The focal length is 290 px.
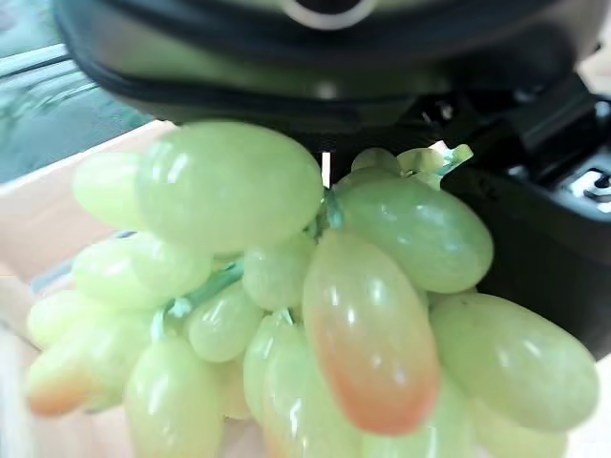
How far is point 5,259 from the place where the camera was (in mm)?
182

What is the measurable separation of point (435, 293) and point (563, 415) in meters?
0.033

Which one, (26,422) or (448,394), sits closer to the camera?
(448,394)

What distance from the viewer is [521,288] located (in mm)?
66

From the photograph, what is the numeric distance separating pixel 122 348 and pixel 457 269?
0.086 m

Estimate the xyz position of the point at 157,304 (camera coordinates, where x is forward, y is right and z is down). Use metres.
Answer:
(0.082, -0.046, 0.019)

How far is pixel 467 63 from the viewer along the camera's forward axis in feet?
0.156

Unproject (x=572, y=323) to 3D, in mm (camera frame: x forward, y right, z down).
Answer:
(61, 54, 18)

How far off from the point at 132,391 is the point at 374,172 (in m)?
0.082

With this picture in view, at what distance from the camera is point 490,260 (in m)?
0.064

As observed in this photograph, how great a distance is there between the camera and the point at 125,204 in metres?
0.067

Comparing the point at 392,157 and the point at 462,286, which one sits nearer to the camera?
the point at 462,286

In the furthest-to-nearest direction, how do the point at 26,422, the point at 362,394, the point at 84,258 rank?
the point at 26,422
the point at 84,258
the point at 362,394

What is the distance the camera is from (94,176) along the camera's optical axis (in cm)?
7.1

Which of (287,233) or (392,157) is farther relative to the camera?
(392,157)

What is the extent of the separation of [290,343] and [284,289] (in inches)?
0.50

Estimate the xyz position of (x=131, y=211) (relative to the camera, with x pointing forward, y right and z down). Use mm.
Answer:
(67, -43, -6)

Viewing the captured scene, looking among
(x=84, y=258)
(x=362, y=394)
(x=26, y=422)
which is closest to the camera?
(x=362, y=394)

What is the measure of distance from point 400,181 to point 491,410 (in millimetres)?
55

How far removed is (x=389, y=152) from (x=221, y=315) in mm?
67

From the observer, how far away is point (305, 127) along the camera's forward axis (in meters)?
0.064

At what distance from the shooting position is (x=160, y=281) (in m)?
0.074

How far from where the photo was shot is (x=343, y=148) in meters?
0.084
